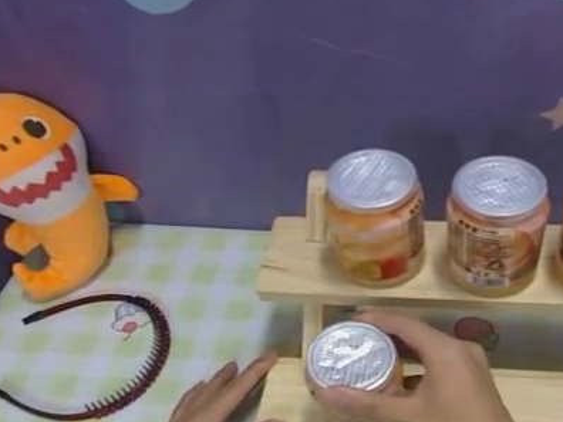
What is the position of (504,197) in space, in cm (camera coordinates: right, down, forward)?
(13.5, -0.9, 39.8)

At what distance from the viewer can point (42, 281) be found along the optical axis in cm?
68.3

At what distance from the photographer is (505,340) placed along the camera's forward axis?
1.876 ft

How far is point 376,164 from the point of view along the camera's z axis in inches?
16.95

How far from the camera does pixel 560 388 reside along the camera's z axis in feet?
1.581

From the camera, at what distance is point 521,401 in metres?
0.481

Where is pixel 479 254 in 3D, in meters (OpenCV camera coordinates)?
(0.126, 0.031, 0.416)

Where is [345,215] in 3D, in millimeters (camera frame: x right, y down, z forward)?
(42, 4, 426)

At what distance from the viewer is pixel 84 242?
687mm

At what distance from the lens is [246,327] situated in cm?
63.0

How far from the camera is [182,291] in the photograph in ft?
2.228

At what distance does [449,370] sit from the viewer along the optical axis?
1.238 feet
